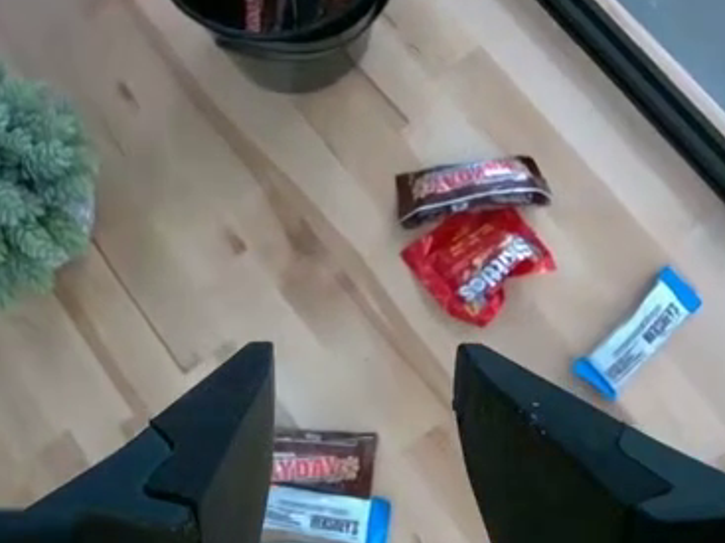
### What's the spatial distance between the red sweet near (484, 247) and the dark brown candy bar near (502, 182)?
4.4 cm

### Verify: width of the red sweet near (484, 247) > 20 cm? Return a boolean.
False

### depth of the red sweet near (484, 247)
42.2 cm

